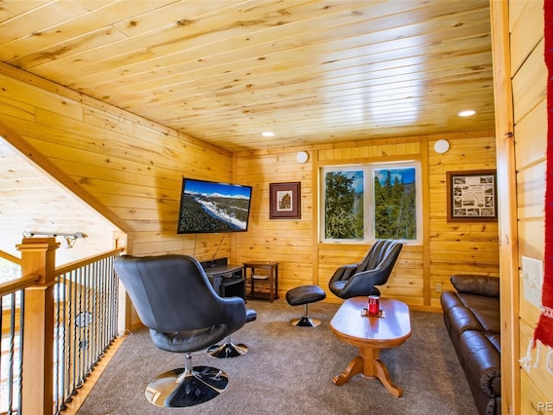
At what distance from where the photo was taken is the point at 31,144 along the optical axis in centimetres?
249

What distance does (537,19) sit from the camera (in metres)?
0.74

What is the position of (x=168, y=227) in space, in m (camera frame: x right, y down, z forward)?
(-1.29, 0.24, 3.81)

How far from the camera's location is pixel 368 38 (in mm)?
1906

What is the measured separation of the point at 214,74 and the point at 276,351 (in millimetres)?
2428

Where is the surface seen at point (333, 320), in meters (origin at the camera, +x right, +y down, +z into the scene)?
(0.46, 0.90, 2.46)

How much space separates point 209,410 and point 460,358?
1828 mm

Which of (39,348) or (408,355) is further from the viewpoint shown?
(408,355)

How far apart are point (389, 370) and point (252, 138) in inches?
126

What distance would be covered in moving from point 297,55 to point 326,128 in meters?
1.75

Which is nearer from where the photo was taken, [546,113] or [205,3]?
[546,113]

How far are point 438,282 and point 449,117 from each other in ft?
6.73

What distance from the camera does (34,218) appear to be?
3.52m

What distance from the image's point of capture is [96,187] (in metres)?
3.01

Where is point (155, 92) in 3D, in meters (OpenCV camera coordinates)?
(-1.06, -1.01, 2.77)

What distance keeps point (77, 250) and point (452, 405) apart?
400 centimetres

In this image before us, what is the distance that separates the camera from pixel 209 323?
2120 mm

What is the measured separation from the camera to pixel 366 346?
2064 millimetres

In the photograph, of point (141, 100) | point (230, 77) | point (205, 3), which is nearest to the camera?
point (205, 3)

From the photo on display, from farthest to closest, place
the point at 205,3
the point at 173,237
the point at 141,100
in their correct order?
1. the point at 173,237
2. the point at 141,100
3. the point at 205,3

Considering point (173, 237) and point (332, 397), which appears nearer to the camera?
point (332, 397)

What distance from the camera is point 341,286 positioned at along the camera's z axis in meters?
3.59

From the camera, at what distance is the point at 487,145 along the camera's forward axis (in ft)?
12.2
